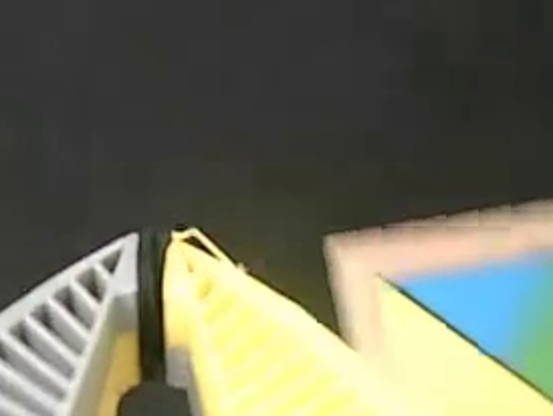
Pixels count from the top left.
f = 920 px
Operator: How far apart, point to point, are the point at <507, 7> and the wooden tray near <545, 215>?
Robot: 5.9 centimetres or so.
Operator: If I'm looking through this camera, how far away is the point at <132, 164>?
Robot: I'd say 24.2 centimetres.
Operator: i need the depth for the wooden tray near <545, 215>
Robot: Looks like 25.3 centimetres.
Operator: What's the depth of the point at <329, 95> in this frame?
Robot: About 25.2 centimetres.
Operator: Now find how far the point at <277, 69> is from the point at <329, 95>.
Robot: About 1.6 centimetres, straight-line.
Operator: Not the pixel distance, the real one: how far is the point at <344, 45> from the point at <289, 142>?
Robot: Around 3.2 centimetres, point to point.
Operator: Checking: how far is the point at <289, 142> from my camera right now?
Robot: Somewhere near 24.8 centimetres.
